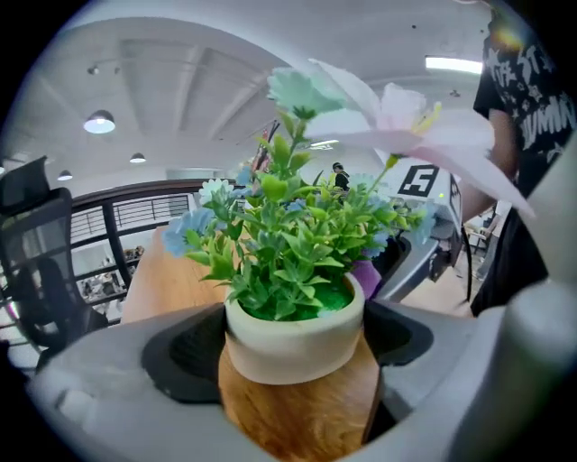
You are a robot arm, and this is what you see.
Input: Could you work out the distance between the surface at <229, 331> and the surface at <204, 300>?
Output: roughly 5.2 inches
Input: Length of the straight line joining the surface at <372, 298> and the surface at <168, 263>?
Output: roughly 15.0 inches
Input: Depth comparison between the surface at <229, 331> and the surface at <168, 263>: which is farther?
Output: the surface at <168, 263>
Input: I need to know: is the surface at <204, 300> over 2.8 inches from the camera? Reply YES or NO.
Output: YES
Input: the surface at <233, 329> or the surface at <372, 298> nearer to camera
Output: the surface at <233, 329>
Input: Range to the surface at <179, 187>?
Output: roughly 23.5 inches
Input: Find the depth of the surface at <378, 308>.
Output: roughly 3.0 inches
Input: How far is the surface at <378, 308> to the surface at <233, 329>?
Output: roughly 3.8 inches
